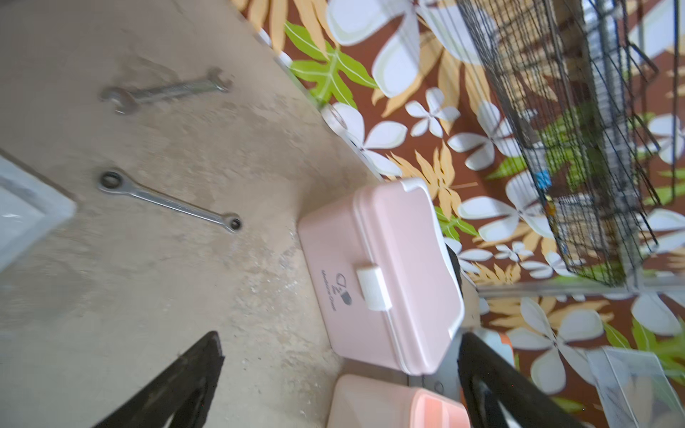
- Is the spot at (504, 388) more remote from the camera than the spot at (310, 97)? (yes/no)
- No
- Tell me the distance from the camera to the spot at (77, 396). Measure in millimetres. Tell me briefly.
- Around 186mm.
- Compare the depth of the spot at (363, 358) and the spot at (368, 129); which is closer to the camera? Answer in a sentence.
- The spot at (363, 358) is the nearer one.
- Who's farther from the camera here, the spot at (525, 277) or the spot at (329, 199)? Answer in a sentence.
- That's the spot at (525, 277).
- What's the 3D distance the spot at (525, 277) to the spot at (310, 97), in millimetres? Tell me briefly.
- 861mm
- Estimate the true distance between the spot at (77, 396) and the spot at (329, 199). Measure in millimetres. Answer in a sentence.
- That's roughly 348mm.
